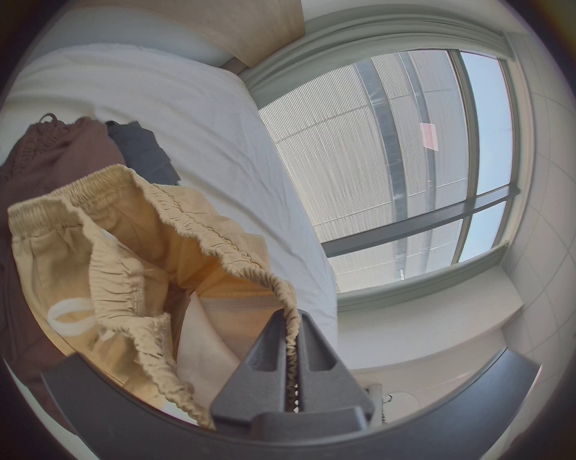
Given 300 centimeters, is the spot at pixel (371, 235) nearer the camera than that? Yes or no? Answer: yes
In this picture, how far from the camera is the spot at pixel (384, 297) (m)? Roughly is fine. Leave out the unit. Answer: 1.64
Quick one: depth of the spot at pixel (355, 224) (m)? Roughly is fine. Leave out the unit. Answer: 1.40
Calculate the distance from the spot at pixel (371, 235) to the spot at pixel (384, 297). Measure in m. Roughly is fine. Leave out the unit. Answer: 0.91
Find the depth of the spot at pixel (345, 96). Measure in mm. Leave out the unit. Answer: 796
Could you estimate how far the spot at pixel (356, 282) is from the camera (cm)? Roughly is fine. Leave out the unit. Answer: 176
